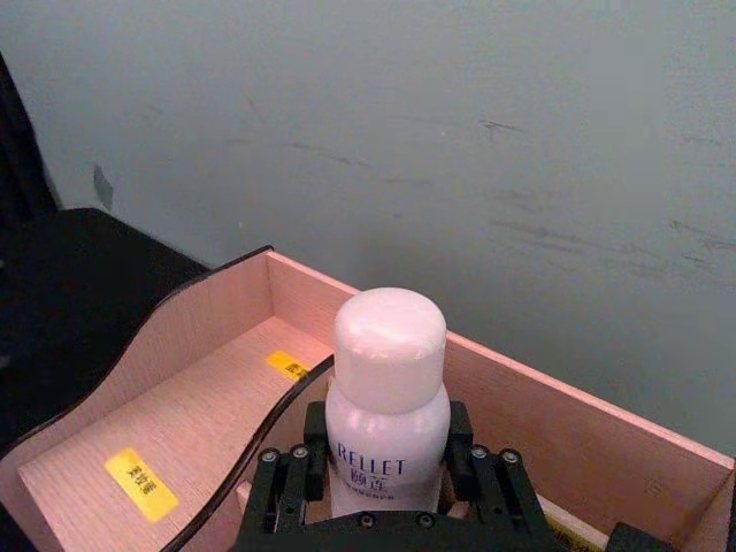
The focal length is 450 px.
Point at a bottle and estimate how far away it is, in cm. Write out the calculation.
Pixel: (386, 408)
Opposite edges: (325, 404), (448, 398)
Apparent size = √((448 - 325)² + (404 - 398)²) = 123 px
True size ≈ 3.9 cm
Distance = focal length × true size / apparent size = 450 × 3.9 / 123 = 14.3 cm
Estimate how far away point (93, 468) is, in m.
0.229
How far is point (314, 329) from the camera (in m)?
0.311
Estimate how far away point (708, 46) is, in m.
0.196
